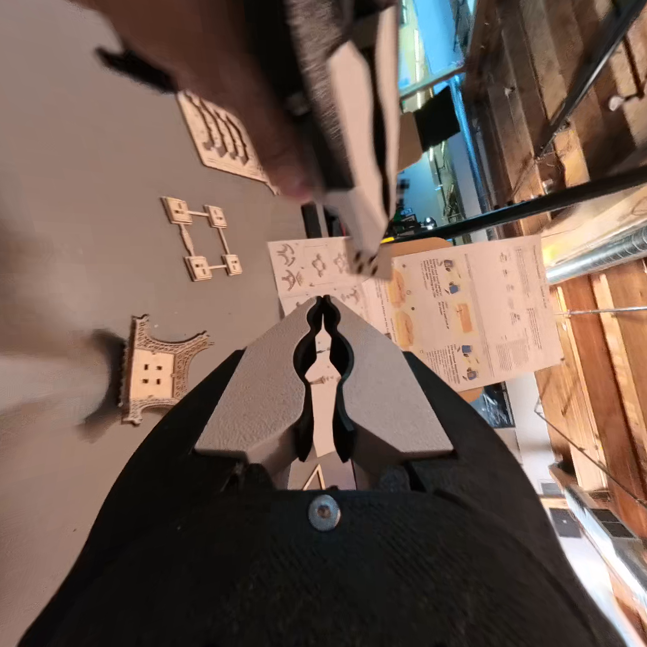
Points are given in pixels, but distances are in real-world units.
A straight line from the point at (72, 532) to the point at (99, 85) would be 13 in long.
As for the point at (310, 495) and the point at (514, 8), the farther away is the point at (514, 8).
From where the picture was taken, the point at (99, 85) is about 9 in away.
